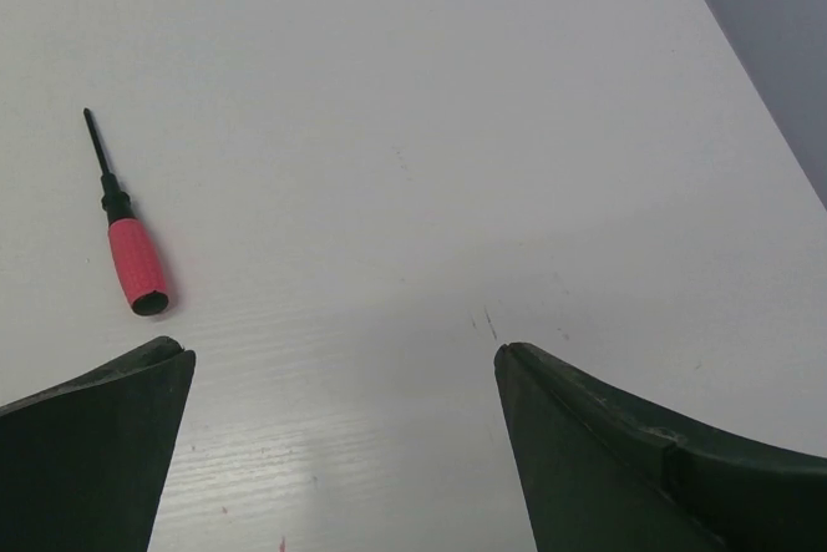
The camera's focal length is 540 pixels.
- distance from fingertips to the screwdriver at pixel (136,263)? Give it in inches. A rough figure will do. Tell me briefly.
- Measured at the fingertips, my distance to the screwdriver at pixel (136,263) is 7 inches.
